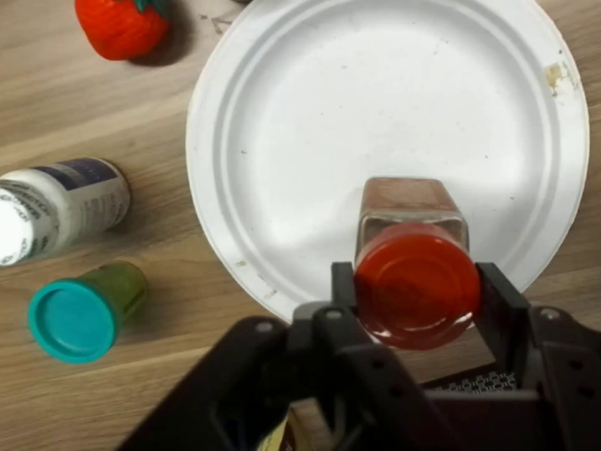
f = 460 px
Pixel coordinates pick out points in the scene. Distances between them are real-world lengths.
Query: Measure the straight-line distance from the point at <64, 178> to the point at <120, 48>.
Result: 7 centimeters
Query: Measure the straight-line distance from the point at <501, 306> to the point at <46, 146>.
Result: 29 centimeters
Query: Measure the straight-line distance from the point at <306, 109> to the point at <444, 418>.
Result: 21 centimeters
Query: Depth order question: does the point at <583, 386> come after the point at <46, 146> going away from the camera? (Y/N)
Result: N
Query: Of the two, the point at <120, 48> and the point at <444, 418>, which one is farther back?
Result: The point at <120, 48>
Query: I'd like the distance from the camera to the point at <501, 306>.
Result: 14 centimeters
